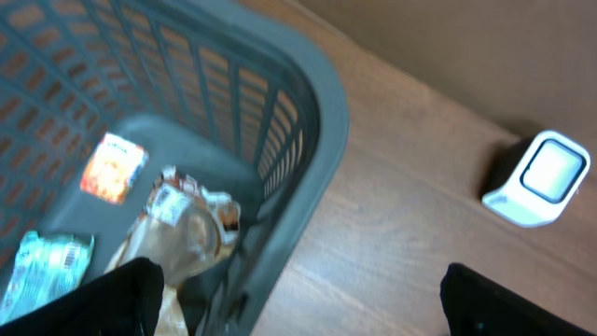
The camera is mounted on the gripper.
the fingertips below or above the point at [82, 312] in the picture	above
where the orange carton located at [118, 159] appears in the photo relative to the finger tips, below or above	above
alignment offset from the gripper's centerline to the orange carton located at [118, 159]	left 229 millimetres / down 85 millimetres
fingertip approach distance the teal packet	197 millimetres
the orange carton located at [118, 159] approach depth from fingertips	277 millimetres
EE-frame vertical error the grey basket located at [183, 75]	up 27 millimetres
